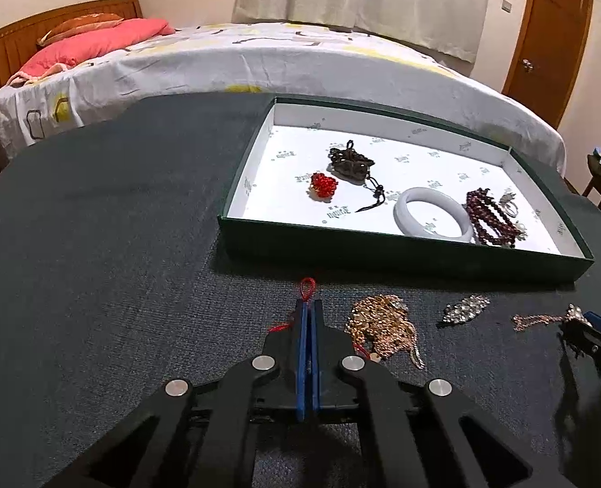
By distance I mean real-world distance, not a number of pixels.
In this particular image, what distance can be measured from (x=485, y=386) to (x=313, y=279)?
0.123m

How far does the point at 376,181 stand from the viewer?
23.5 centimetres

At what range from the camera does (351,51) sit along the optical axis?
44.2cm

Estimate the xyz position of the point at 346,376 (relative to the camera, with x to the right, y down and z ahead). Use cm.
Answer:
(1.3, 3.9, 7.4)

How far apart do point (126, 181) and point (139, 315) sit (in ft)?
0.465

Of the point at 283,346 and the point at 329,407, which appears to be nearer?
the point at 329,407

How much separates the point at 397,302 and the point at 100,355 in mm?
170

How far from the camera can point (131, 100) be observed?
1.562ft

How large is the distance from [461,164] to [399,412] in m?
0.319

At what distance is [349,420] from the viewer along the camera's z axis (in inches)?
2.61

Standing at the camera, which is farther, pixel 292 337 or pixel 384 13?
pixel 384 13

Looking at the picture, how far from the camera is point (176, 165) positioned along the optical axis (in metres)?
0.233

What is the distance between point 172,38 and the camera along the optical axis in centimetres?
80.2

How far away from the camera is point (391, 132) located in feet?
0.977

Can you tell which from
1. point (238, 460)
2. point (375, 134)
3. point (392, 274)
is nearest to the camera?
point (238, 460)

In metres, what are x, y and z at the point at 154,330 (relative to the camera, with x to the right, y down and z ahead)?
(-0.078, 0.046, 0.128)

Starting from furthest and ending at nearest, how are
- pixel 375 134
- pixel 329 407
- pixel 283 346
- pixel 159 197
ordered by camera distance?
pixel 375 134 > pixel 159 197 > pixel 283 346 > pixel 329 407

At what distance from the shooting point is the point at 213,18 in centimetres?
136.0

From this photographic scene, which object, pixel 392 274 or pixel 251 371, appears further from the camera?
pixel 392 274

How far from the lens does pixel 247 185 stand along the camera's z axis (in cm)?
20.2

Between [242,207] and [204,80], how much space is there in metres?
0.444

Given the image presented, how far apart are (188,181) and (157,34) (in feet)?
4.863

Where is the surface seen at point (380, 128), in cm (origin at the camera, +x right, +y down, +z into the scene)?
(9.3, -13.6, 29.6)
